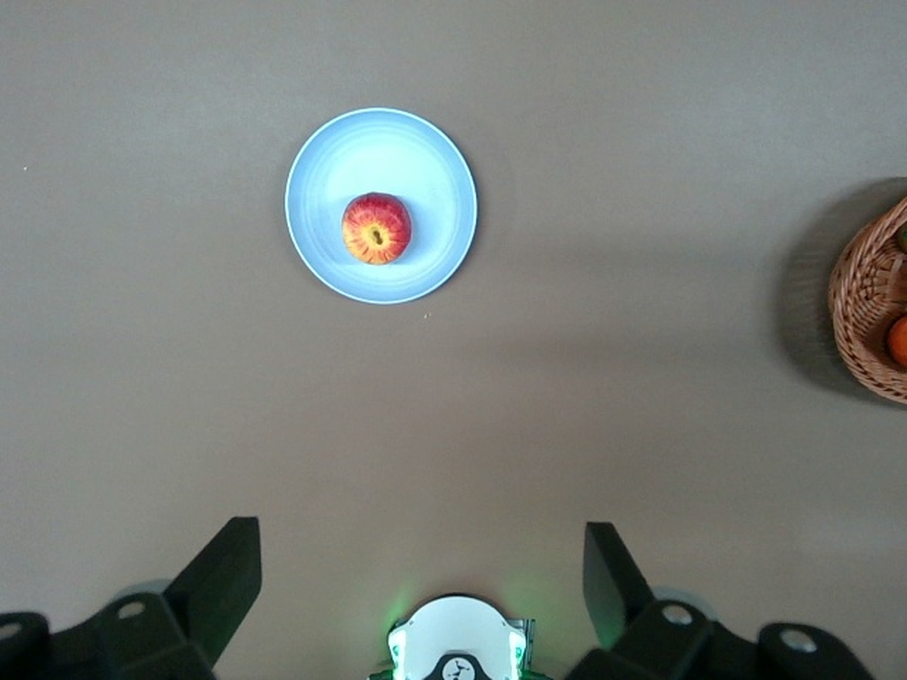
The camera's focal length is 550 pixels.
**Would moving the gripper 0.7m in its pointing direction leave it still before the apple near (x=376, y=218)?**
No.

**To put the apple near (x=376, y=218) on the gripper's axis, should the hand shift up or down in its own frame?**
Up.

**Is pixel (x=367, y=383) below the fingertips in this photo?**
No.

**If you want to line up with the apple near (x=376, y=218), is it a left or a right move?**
Left.

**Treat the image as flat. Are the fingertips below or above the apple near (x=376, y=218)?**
Below.

